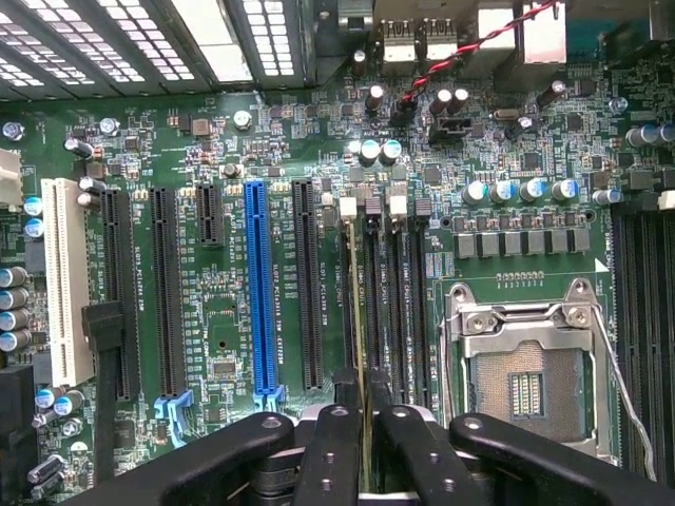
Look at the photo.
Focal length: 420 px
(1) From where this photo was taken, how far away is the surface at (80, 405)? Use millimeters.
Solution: 183 millimeters.
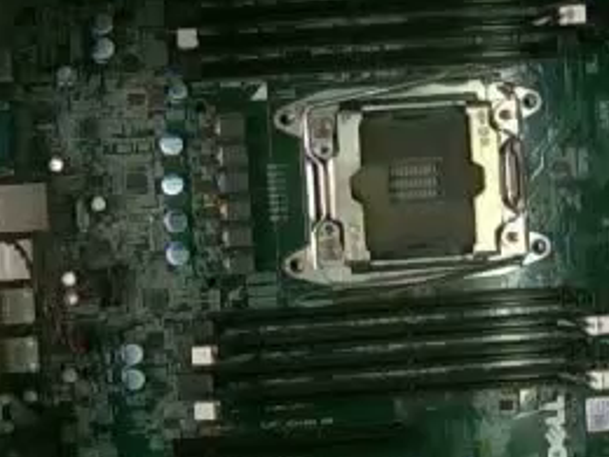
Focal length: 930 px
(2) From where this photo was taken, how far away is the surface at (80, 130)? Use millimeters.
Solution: 345 millimeters.
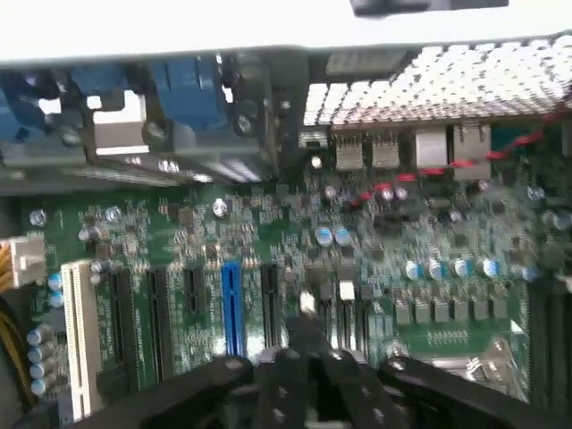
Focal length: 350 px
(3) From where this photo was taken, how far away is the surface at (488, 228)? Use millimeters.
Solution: 191 millimeters.
